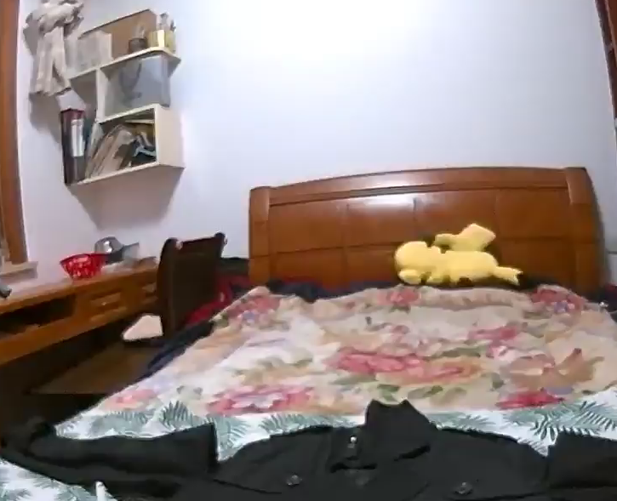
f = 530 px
I need to know if point [432, 165] is closer than 90 cm to the camera. no
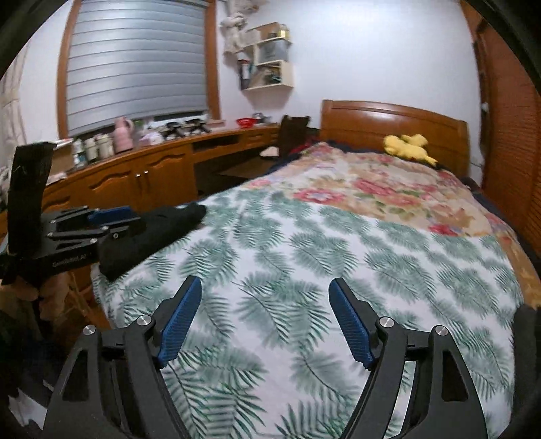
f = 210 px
I need to know if point [316, 84] is closer than 100 cm to the camera. no
